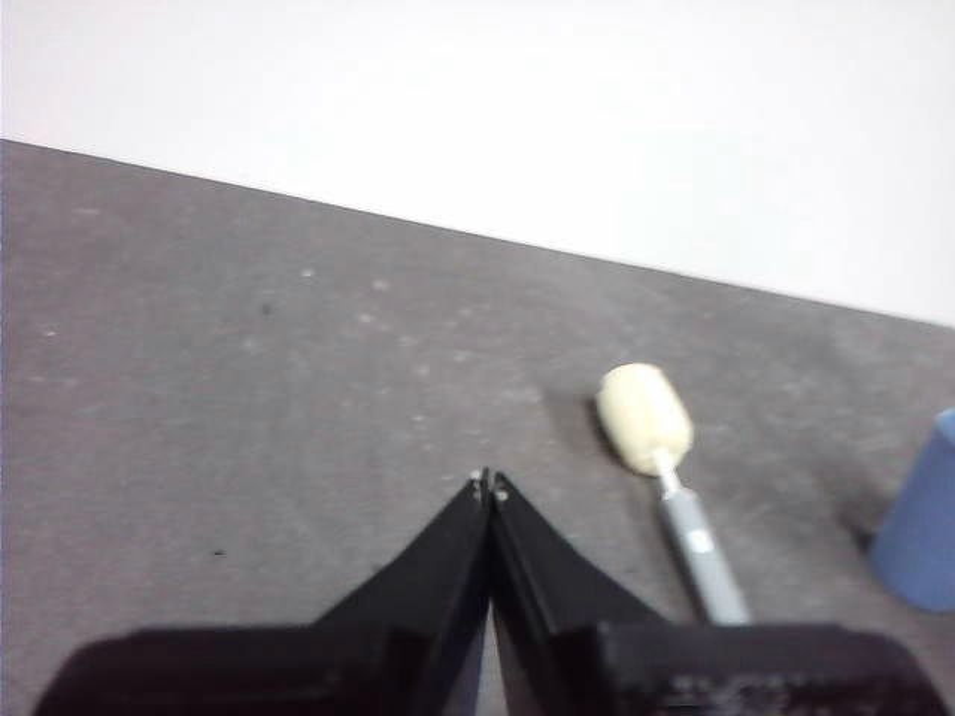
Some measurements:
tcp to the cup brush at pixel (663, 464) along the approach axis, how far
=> 28.0 cm or so.
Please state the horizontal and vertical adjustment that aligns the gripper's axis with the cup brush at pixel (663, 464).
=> Go 11.5 cm right and 15.0 cm down.
